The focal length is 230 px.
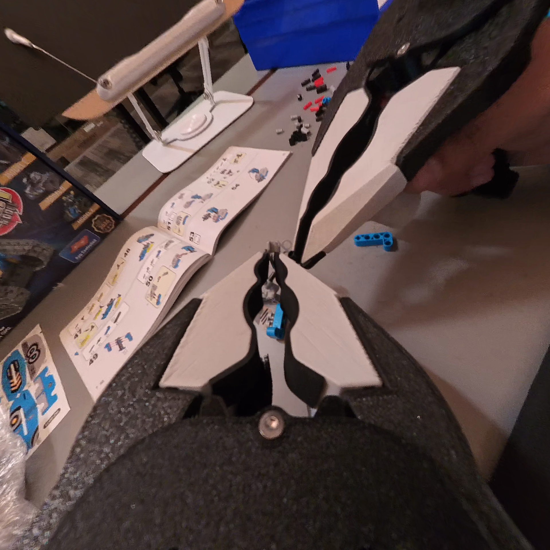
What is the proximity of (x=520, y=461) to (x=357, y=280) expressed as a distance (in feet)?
0.434

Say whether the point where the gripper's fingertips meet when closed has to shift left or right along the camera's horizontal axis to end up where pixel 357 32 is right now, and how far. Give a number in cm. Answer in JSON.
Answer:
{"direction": "right", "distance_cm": 12.4}

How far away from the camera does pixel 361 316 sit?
8.6cm

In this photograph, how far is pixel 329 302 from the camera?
9.3 cm

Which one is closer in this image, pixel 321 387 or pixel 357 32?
pixel 321 387

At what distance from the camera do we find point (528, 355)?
0.139 m

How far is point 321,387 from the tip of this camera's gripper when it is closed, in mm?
99

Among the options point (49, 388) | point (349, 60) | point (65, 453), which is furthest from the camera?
point (349, 60)

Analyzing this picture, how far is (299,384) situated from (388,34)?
175mm

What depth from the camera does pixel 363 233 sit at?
221 mm

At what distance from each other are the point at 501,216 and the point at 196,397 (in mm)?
249

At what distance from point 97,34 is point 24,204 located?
228 mm

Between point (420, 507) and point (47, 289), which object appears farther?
point (47, 289)

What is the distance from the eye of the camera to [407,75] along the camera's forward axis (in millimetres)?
118

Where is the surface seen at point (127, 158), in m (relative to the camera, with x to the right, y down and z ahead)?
(-1.501, -1.185, 2.354)

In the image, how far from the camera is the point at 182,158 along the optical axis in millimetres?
418

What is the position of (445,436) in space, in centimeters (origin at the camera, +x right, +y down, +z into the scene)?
(3.9, 3.7, 5.3)

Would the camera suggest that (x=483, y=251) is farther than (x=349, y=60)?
No

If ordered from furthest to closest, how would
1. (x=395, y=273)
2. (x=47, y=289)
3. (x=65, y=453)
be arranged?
(x=47, y=289), (x=65, y=453), (x=395, y=273)

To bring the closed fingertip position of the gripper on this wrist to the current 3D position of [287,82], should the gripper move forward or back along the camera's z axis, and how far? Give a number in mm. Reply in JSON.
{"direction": "forward", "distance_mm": 280}

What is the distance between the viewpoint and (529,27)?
7.8 cm

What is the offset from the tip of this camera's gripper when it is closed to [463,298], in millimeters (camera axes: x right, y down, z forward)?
(135, 32, 13)

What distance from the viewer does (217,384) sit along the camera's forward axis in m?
0.064

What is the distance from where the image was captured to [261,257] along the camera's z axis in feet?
0.404

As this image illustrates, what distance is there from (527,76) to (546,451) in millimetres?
172

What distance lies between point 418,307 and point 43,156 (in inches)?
17.34

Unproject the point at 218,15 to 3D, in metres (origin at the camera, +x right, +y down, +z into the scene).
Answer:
(-0.079, -0.362, 0.322)
